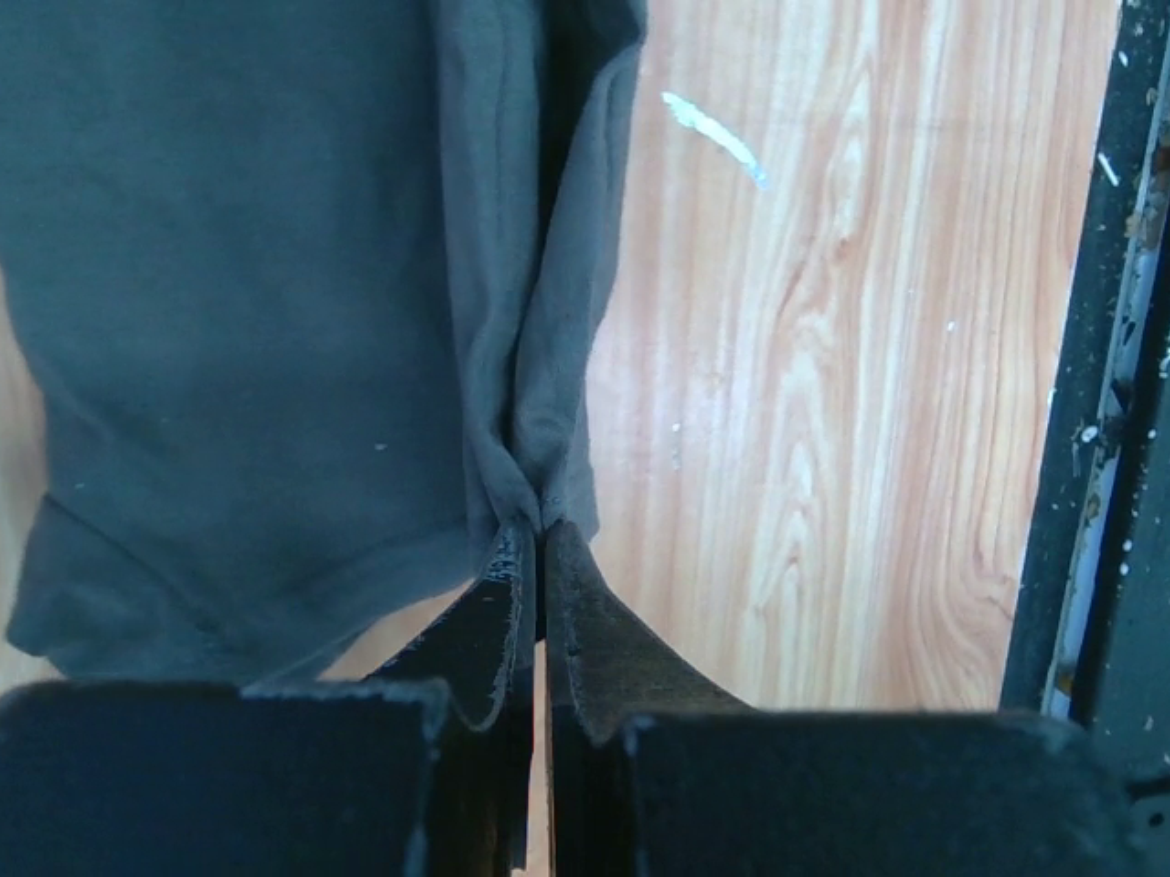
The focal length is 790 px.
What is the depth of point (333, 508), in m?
0.20
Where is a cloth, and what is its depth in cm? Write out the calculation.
Pixel: (295, 183)
Edges: (19, 342), (591, 342)
Size in the image = 591 - 19 = 572 px
Real size: about 12.4 cm
Depth = focal length * real size / size in the image = 790 * 12.4 / 572 = 17.1 cm
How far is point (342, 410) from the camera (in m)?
0.19
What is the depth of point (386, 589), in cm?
20.1
